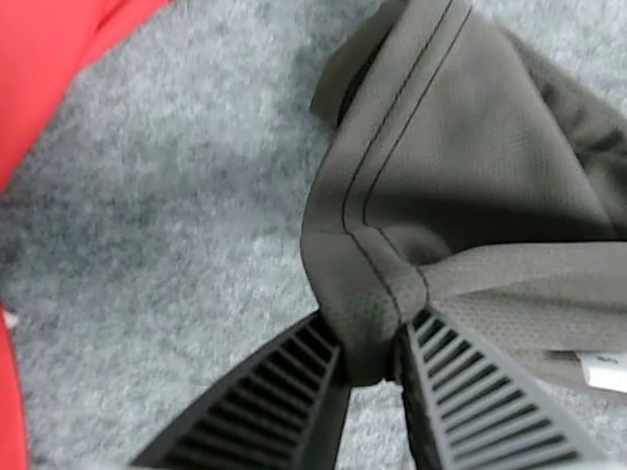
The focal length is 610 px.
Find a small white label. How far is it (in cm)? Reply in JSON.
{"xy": [616, 373], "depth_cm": 18.2}
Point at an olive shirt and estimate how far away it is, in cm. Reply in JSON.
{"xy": [510, 174], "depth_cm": 19.0}
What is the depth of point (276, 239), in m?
0.195
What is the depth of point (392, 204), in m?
0.184
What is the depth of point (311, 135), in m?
0.201
